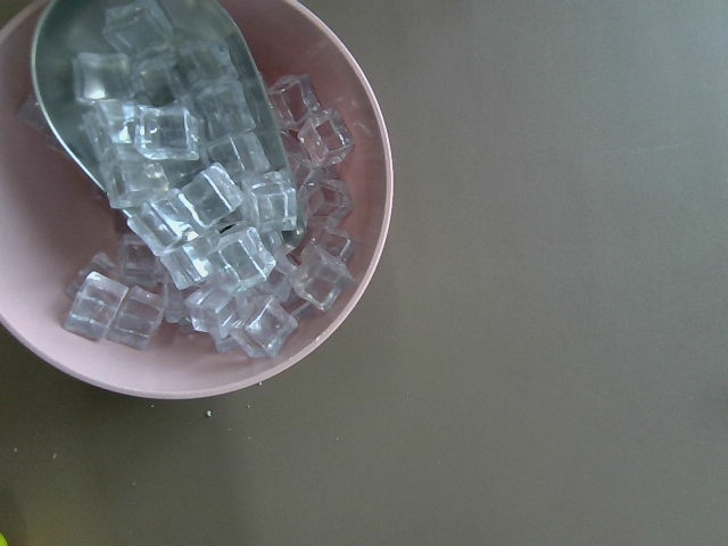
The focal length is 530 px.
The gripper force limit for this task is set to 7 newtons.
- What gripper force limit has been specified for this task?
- 7 newtons
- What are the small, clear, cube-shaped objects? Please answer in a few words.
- Ice cubes, real or imitation
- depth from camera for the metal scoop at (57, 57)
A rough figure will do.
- about 230 mm
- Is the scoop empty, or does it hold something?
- The scoop is holding a pile of clear cubes.
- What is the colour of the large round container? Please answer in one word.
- Pink
